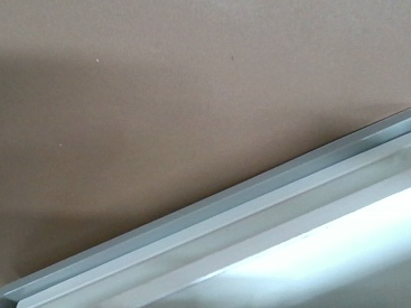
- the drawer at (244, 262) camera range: 16.8 cm
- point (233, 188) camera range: 25.2 cm
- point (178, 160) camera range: 24.6 cm
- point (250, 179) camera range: 25.3 cm
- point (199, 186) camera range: 25.5 cm
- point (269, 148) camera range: 25.4 cm
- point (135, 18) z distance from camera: 21.5 cm
